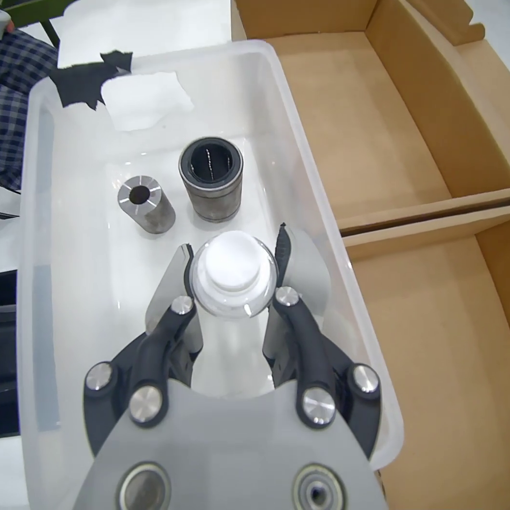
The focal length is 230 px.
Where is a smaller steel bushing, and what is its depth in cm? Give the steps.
Pixel: (146, 205)
Endpoints: (133, 219), (161, 191)
Apparent size = sqrt((161 - 133)^2 + (219 - 191)^2) = 40 px
Real size: about 3.4 cm
Distance from the camera = focal length * real size / apparent size = 230 * 3.4 / 40 = 19.6 cm
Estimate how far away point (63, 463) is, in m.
0.119
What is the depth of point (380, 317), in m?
0.218
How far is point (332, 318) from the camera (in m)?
0.151
